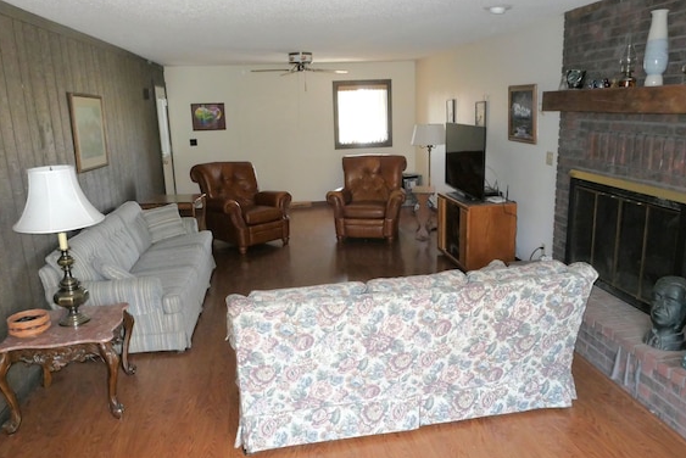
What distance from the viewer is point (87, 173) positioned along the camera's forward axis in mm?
4492

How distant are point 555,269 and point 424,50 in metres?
4.72

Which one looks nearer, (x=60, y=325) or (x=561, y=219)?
(x=60, y=325)

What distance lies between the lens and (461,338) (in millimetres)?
2551

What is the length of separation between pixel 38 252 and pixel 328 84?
5884mm

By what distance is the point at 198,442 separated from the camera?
2.73 m

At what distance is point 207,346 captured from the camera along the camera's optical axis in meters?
3.81

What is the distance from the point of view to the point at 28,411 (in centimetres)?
308

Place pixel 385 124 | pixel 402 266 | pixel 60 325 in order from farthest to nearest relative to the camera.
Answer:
pixel 385 124 > pixel 402 266 > pixel 60 325

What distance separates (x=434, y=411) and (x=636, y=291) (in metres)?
1.71

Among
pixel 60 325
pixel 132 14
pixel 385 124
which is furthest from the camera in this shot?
pixel 385 124

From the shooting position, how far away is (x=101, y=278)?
364 cm

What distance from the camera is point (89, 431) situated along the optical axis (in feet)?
9.39

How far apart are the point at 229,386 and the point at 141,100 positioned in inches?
176

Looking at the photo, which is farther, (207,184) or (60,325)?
(207,184)

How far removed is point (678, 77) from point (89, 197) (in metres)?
4.31

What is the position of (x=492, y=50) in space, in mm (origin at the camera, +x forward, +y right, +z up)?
(5670, 1571, 1868)

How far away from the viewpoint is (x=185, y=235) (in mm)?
5123

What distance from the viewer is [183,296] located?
3.67m

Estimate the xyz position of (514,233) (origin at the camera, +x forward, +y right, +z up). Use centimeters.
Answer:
(509, 162, -4)

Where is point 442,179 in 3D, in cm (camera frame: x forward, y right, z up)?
(765, 141, 70)

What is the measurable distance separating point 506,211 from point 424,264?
1009 millimetres

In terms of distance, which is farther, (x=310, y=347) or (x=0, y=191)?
(x=0, y=191)
